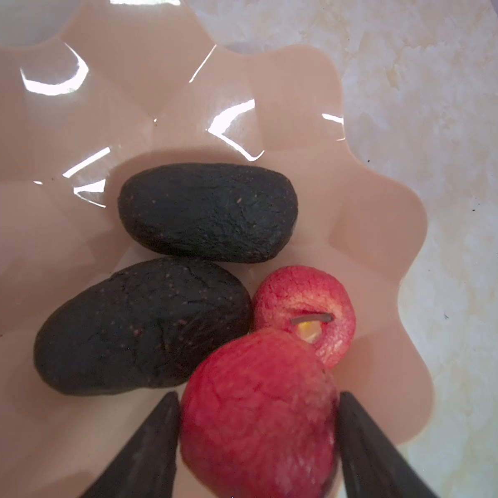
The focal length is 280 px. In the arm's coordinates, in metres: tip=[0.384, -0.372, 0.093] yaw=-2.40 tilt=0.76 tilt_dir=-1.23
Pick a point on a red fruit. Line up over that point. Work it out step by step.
Red fruit: at (260, 398)
Spot straight below the gripper: (257, 408)
Gap right in the picture ≈ -0.005 m
Gap up in the picture ≈ 0.008 m
Picture right, in the arm's axes = (cos(yaw), sin(yaw)) = (cos(-2.40), sin(-2.40)) = (-0.737, -0.675)
Picture up, in the arm's axes = (-sin(yaw), cos(yaw)) = (0.675, -0.737)
Move = gap right × picture right + gap up × picture up = -0.005 × (-0.737, -0.675) + 0.008 × (0.675, -0.737) = (0.009, -0.003) m
Goal = tip + move = (0.384, -0.372) + (0.009, -0.003) = (0.393, -0.375) m
Length of the move = √(0.009² + (-0.003)²) = 0.009 m
Lined up to begin with (within 0.02 m)? 0.009 < 0.02, so yes
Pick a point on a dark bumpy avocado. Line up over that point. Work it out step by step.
Dark bumpy avocado: at (210, 211)
Spot straight below the gripper: (257, 408)
Gap right in the picture ≈ -0.012 m
Gap up in the picture ≈ 0.074 m
Picture right, in the arm's axes = (cos(yaw), sin(yaw)) = (cos(-2.40), sin(-2.40)) = (-0.737, -0.675)
Picture up, in the arm's axes = (-sin(yaw), cos(yaw)) = (0.675, -0.737)
Move = gap right × picture right + gap up × picture up = -0.012 × (-0.737, -0.675) + 0.074 × (0.675, -0.737) = (0.059, -0.046) m
Goal = tip + move = (0.384, -0.372) + (0.059, -0.046) = (0.443, -0.418) m
Length of the move = √(0.059² + (-0.046)²) = 0.075 m
Lined up to begin with (within 0.02 m)? 0.075 ≥ 0.02, so no
